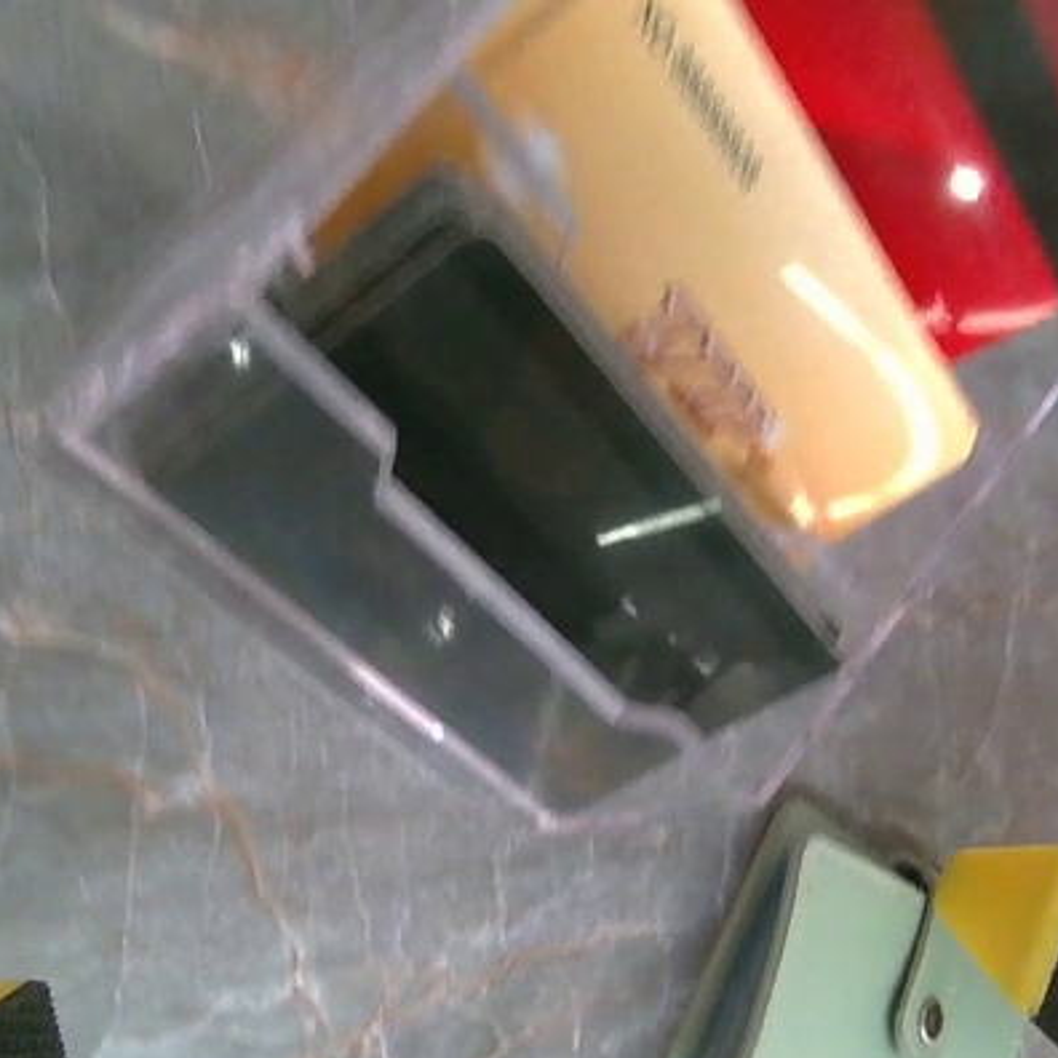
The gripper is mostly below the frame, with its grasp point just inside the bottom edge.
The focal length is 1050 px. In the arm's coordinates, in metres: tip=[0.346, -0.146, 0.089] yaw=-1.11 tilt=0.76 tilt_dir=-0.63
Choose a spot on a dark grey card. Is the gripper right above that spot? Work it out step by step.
Dark grey card: pixel (546, 482)
Going straight down, the gripper lands at: (229, 833)
Offset right in the picture ≈ 0.028 m
Offset up in the picture ≈ 0.050 m
Picture right, in the arm's axes = (cos(yaw), sin(yaw)) = (cos(-1.11), sin(-1.11)) = (0.445, -0.896)
Picture up, in the arm's axes = (-sin(yaw), cos(yaw)) = (0.896, 0.445)
Move = offset right * picture right + offset up * picture up = 0.028 * (0.445, -0.896) + 0.050 * (0.896, 0.445) = (0.057, -0.003) m
New position = tip + move = (0.346, -0.146) + (0.057, -0.003) = (0.403, -0.149) m
Length of the move = sqrt(0.057^2 + (-0.003)^2) = 0.057 m
Lined up (within 0.02 m)? 0.057 >= 0.02, so no
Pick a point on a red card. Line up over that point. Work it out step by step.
Red card: pixel (973, 134)
Going straight down, the gripper lands at: (229, 833)
Offset right in the picture ≈ 0.089 m
Offset up in the picture ≈ 0.098 m
Picture right, in the arm's axes = (cos(yaw), sin(yaw)) = (cos(-1.11), sin(-1.11)) = (0.445, -0.896)
Picture up, in the arm's axes = (-sin(yaw), cos(yaw)) = (0.896, 0.445)
Move = offset right * picture right + offset up * picture up = 0.089 * (0.445, -0.896) + 0.098 * (0.896, 0.445) = (0.127, -0.036) m
New position = tip + move = (0.346, -0.146) + (0.127, -0.036) = (0.473, -0.182) m
Length of the move = sqrt(0.127^2 + (-0.036)^2) = 0.132 m
Lined up before moving (within 0.02 m)? 0.132 >= 0.02, so no
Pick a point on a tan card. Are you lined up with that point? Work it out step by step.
Tan card: pixel (762, 295)
Going straight down, the gripper lands at: (229, 833)
Offset right in the picture ≈ 0.059 m
Offset up in the picture ≈ 0.074 m
Picture right, in the arm's axes = (cos(yaw), sin(yaw)) = (cos(-1.11), sin(-1.11)) = (0.445, -0.896)
Picture up, in the arm's axes = (-sin(yaw), cos(yaw)) = (0.896, 0.445)
Move = offset right * picture right + offset up * picture up = 0.059 * (0.445, -0.896) + 0.074 * (0.896, 0.445) = (0.093, -0.020) m
New position = tip + move = (0.346, -0.146) + (0.093, -0.020) = (0.439, -0.166) m
Length of the move = sqrt(0.093^2 + (-0.020)^2) = 0.095 m
Lined up (within 0.02 m)? 0.095 >= 0.02, so no
